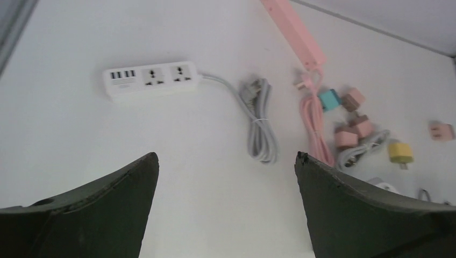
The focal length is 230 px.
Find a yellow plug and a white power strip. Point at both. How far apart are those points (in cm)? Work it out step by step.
Yellow plug: at (399, 150), depth ≈ 52.6 cm
White power strip: at (163, 79), depth ≈ 40.7 cm
Difference across the image ≈ 52.5 cm
Depth difference = 52.6 - 40.7 = 11.9 cm
Distance = √(difference across the image² + depth difference²) = √(52.5² + 11.9²) = 53.8 cm
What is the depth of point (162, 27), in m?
0.47
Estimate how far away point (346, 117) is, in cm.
53.8
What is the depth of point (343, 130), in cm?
51.3
